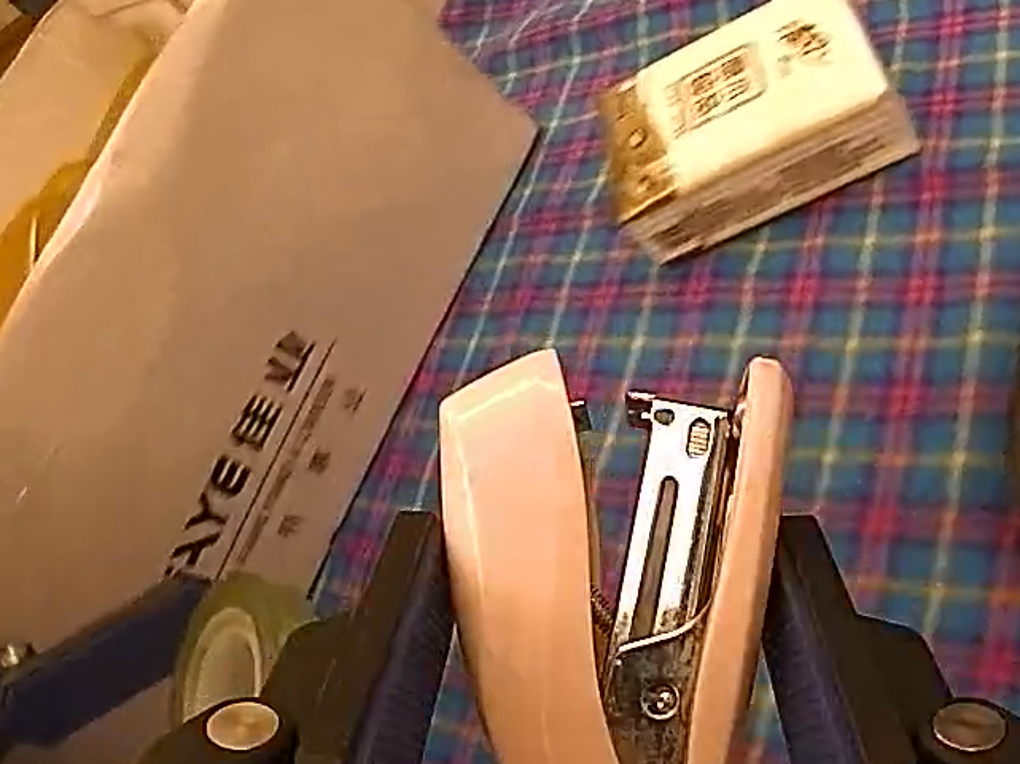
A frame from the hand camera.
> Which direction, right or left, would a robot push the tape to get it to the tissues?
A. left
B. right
B
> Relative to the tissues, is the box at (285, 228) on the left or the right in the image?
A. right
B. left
B
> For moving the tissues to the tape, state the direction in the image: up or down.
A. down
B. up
A
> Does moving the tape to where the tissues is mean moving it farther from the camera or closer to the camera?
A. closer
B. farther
B
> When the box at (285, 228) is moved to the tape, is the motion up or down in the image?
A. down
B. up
A
